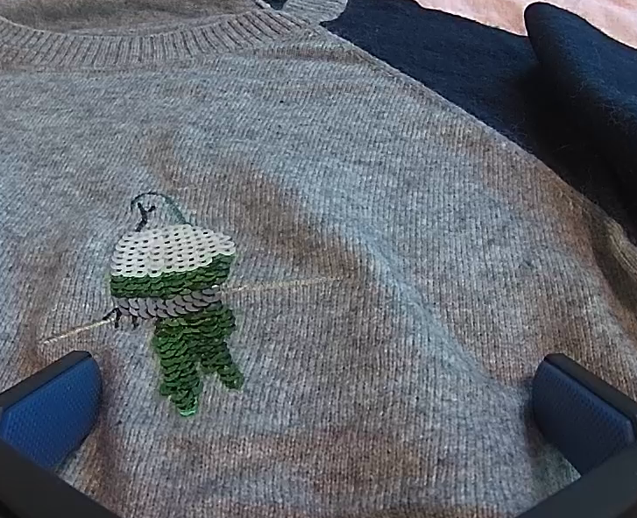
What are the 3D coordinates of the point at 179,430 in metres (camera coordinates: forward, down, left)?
(0.133, 0.037, 0.029)

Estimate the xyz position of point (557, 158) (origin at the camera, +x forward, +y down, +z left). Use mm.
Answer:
(213, -34, -83)

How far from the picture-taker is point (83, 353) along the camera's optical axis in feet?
0.445

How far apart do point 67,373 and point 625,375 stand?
125 millimetres

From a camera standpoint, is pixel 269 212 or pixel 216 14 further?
pixel 216 14

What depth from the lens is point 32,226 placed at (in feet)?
0.598

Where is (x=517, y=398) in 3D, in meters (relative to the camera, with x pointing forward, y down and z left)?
(0.142, 0.032, -0.045)

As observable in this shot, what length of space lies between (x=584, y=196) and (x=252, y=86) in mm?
131

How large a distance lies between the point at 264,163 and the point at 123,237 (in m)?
0.052

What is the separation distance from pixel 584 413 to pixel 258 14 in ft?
0.783

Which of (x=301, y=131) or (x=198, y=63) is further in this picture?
(x=198, y=63)

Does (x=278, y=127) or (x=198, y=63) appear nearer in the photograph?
(x=278, y=127)

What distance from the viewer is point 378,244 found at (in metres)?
0.177

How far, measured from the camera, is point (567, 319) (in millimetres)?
159

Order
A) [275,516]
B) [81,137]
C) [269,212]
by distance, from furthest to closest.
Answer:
[81,137] > [269,212] > [275,516]

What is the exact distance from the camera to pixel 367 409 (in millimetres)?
136

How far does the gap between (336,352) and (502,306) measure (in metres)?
0.046

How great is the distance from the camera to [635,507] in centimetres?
6.6

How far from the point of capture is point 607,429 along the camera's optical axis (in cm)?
9.7

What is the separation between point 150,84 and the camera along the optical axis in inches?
9.82

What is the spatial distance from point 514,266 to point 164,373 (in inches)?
3.80

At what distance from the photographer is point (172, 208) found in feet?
0.625

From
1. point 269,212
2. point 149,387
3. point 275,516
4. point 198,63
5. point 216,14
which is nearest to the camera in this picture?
point 275,516
